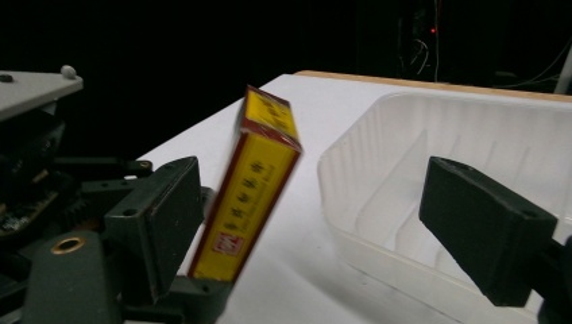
1. Which has the larger distance to the camera, the box seen at column 252, row 182 or the tray seen at column 472, row 135?
The tray
2. Out of point column 395, row 227 and point column 379, row 274, which one is the farther away?
Point column 395, row 227
3. Which object, point column 435, row 77 or point column 366, row 238, has more distance to the camera?
Point column 435, row 77
4. Which is nearer to the camera, would you say: point column 173, row 258 or point column 302, row 224?
Point column 173, row 258
5. Report the point-to-point distance between the tray seen at column 472, row 135 and point column 366, row 238. (in inches)
About 5.0 inches
6. What's the distance from my viewpoint to point column 34, row 138 (inches)?
About 4.9 inches
7. What's the as-the-crow-flies distance from point column 302, row 224 to the box seen at column 252, row 182 (inches)?
About 7.6 inches
